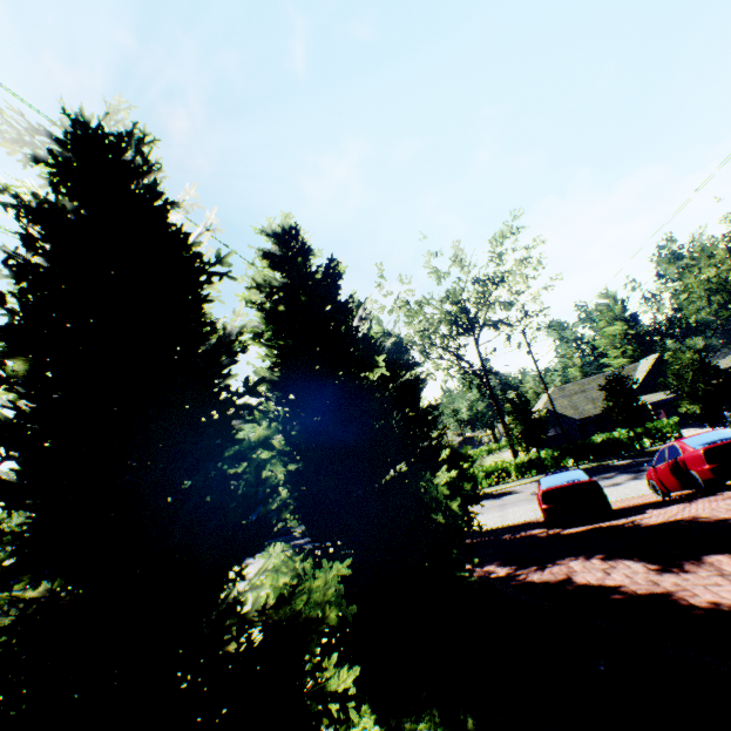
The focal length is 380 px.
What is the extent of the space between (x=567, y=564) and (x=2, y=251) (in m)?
10.1

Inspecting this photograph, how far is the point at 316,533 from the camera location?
356 inches

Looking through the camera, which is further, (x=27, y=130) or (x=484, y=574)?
(x=484, y=574)

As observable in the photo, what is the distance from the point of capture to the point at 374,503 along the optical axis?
8.16 meters

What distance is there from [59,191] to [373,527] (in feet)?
22.5

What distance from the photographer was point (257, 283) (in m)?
9.56

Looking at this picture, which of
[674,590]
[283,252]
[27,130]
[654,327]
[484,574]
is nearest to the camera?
[27,130]

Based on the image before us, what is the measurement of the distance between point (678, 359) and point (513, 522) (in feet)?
39.7

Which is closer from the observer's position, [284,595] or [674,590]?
[284,595]

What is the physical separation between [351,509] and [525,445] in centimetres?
2622

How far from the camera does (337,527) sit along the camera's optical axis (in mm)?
9009

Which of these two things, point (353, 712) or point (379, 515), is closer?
point (353, 712)

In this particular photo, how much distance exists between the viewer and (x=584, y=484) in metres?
11.2

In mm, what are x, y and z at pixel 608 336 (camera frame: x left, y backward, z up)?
(-46784, -72990, 5634)

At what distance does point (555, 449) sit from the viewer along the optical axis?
32753 millimetres

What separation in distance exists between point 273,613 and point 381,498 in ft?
15.9

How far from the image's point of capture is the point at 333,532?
891 centimetres

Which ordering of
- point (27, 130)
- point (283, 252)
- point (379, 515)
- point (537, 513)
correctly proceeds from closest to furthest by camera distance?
1. point (27, 130)
2. point (379, 515)
3. point (283, 252)
4. point (537, 513)

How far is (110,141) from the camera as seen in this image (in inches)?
195

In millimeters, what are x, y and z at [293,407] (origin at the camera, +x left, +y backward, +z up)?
(1650, -8563, -969)

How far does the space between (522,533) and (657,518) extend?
14.2ft

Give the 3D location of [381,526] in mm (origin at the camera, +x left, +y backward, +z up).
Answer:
(-324, -7645, -3286)

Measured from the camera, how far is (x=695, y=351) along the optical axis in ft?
65.8
